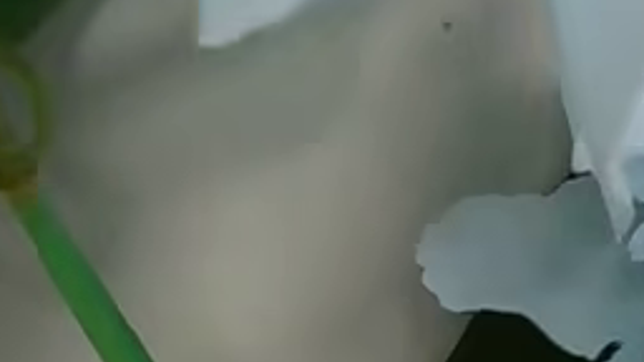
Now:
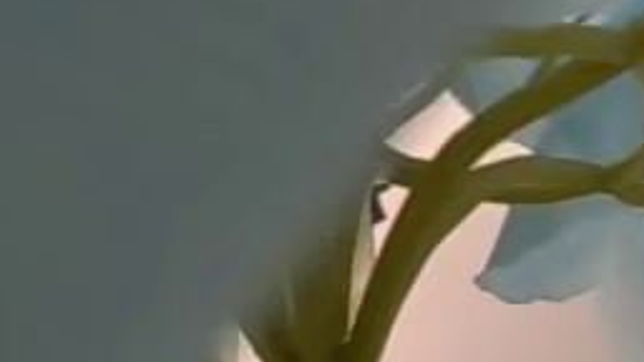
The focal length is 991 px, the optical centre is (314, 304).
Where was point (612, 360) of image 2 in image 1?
out of view
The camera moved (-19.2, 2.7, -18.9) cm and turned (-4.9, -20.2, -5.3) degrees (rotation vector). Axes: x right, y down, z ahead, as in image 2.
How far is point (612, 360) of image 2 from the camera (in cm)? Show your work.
Match in image 1: out of view, so can't triangulate
Depth ≈ 32.5 cm
